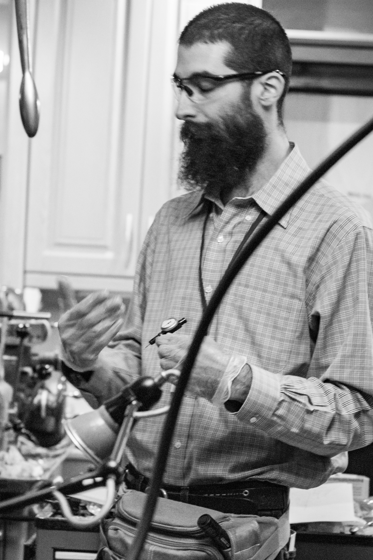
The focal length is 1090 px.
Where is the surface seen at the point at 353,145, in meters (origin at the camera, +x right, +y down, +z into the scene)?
(0.13, -0.10, 0.83)

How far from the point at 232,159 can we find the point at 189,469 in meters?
0.50

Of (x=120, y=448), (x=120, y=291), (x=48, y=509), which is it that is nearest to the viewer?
(x=120, y=448)

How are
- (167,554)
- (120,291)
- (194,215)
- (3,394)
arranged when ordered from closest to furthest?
(167,554) → (194,215) → (3,394) → (120,291)

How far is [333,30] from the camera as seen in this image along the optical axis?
4108 millimetres

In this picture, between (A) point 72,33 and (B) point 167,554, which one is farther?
(A) point 72,33

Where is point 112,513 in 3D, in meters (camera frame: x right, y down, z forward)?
(-0.12, 0.38, 1.74)

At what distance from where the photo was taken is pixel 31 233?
367 cm

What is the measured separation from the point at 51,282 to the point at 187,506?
2169 mm

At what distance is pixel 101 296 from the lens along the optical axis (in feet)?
4.81

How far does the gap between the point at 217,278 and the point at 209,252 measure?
5 cm

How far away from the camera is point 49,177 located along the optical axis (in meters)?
3.68

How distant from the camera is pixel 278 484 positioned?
1.65 m

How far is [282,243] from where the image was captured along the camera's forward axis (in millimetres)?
1712

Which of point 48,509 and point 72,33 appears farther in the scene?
point 72,33

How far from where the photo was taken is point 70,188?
12.1ft

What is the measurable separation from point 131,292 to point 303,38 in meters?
1.36

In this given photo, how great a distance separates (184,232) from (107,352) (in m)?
0.24

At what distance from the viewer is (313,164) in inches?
158

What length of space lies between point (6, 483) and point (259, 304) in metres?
1.07

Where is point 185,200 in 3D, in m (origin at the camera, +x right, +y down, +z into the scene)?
(0.00, -0.14, 1.91)

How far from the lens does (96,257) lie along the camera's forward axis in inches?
144
